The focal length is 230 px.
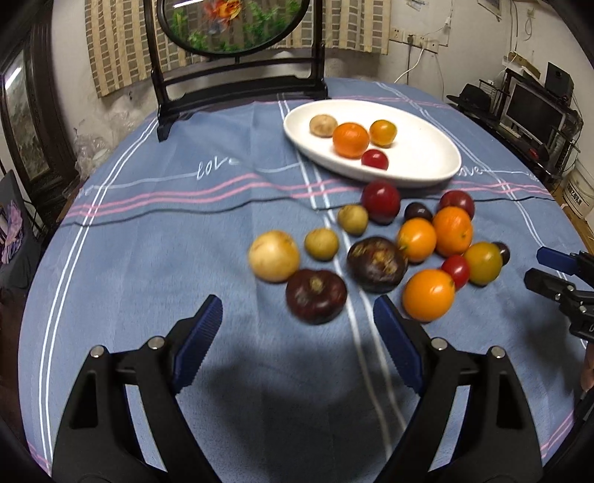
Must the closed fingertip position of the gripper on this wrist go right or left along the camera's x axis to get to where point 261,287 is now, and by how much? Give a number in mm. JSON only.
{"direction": "left", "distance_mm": 26}

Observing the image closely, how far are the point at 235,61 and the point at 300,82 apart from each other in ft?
0.484

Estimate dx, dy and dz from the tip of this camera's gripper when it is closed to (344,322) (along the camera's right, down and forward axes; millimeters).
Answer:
(34, 25, 17)

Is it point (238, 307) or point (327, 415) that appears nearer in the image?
point (327, 415)

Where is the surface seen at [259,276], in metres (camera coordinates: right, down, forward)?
(-0.028, 0.030, 0.168)

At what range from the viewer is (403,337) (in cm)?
7.7

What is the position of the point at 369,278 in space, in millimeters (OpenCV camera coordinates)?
(51, 30, 151)

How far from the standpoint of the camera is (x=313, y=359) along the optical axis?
12.9cm

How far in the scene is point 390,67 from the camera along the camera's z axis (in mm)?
882

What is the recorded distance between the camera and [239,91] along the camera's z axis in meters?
0.399

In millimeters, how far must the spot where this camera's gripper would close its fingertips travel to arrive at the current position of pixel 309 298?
13

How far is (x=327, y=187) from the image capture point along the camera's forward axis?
0.234 meters

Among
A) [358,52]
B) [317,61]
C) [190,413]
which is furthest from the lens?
[358,52]

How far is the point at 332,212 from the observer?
0.721ft

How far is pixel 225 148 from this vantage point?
29.5 centimetres

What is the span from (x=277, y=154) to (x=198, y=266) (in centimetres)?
17.7

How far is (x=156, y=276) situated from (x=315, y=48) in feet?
1.629

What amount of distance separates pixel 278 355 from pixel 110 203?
0.932 ft

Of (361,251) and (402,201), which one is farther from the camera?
(402,201)

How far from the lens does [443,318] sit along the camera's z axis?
0.464 feet

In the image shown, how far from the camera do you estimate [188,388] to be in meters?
0.113

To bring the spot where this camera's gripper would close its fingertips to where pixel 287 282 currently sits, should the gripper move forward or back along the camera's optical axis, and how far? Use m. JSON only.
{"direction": "forward", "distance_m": 0.024}

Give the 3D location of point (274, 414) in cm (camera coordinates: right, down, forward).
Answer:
(-1.3, 10.6, 10.4)

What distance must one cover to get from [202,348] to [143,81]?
128.5cm

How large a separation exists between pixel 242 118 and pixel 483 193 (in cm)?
41.3

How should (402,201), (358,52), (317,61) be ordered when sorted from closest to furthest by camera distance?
(402,201)
(317,61)
(358,52)

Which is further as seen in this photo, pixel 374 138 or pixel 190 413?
pixel 374 138
